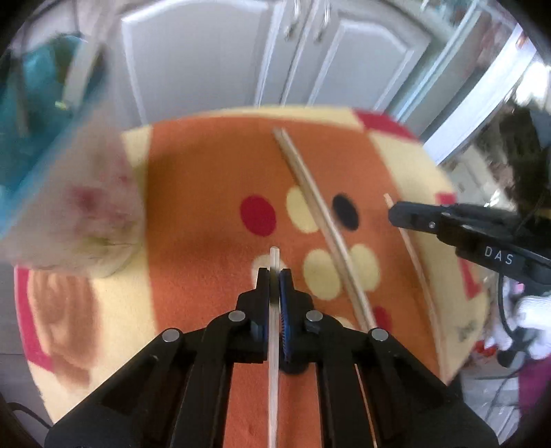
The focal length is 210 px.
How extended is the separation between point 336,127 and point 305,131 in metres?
0.049

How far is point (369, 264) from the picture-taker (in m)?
0.169

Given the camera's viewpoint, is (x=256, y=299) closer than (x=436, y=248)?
Yes

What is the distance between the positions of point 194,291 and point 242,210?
72 mm

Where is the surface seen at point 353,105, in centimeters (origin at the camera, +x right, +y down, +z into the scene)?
(26.8, -39.6, 58.6)

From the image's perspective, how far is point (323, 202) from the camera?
0.179 metres

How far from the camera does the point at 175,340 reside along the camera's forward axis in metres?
0.062

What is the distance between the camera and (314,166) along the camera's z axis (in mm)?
199

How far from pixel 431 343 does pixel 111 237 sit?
0.288 m

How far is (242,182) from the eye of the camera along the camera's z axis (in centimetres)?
17.6

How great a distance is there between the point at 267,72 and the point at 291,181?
1.234 ft

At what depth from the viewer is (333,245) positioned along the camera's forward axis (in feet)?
0.546

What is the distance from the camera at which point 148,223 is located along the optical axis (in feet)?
0.477

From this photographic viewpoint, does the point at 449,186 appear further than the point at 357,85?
No

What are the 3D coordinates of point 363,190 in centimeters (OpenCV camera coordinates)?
(9.2, -3.5, 20.1)

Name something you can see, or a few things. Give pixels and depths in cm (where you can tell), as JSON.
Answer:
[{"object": "floral holder", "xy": [83, 214]}, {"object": "patterned cloth", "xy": [207, 165], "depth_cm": 17.5}]

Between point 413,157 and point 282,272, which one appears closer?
point 282,272

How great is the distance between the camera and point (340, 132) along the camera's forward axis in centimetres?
23.1
